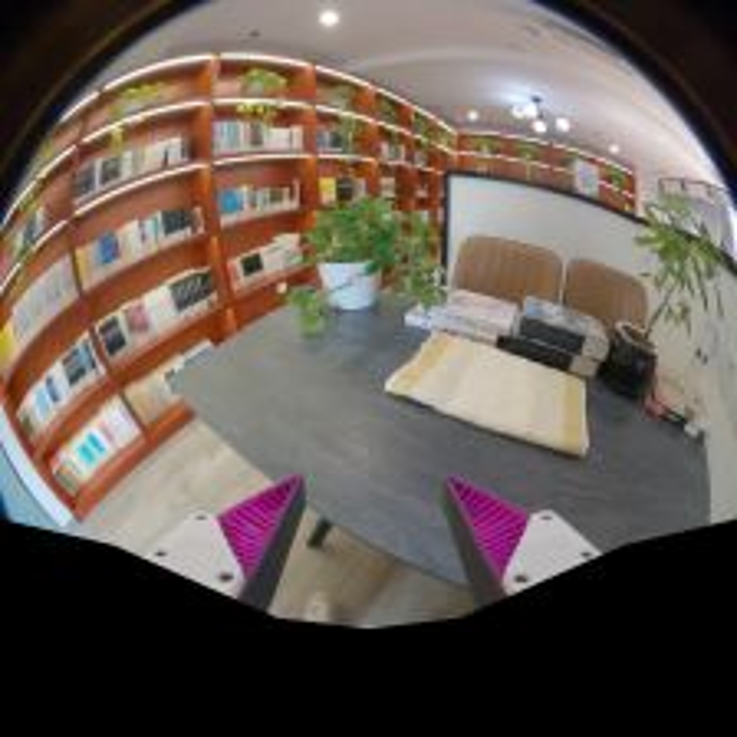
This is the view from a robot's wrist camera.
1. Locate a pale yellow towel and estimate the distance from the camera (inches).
x=488, y=386, 17.3 inches
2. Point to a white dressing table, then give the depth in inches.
I don't see any white dressing table in this image.
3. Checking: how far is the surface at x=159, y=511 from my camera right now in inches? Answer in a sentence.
The estimated depth of the surface at x=159, y=511 from the camera is 37.3 inches.
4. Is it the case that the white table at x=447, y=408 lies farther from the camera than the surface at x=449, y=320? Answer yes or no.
This image doesn't seem to have a white table in it.
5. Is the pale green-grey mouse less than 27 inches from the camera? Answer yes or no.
No pale green-grey mouse in view, so I can't say.
